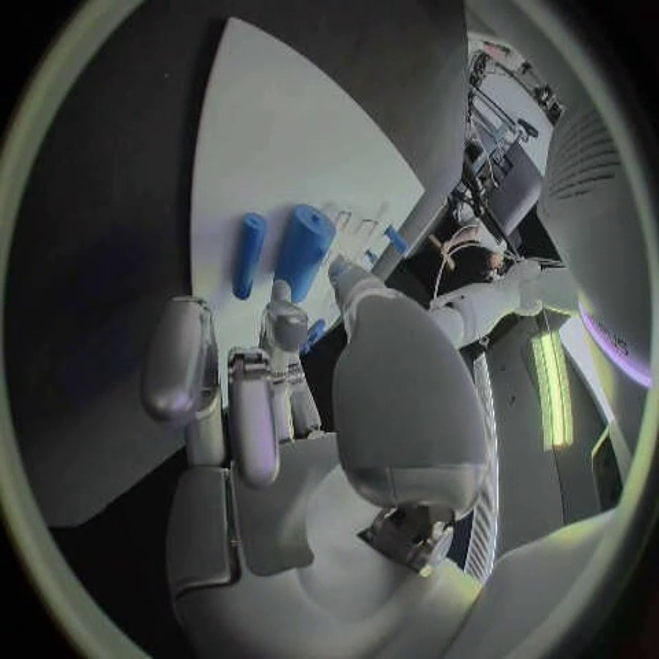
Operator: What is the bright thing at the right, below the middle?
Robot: It is a glowing yellow-green strip of light.
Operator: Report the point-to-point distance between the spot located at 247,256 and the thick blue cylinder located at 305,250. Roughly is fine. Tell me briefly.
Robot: About 4 centimetres.
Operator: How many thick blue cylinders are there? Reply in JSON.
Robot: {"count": 1}
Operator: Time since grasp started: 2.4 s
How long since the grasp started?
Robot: 2.4 seconds
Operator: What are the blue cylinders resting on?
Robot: They are on a pale, flat board.
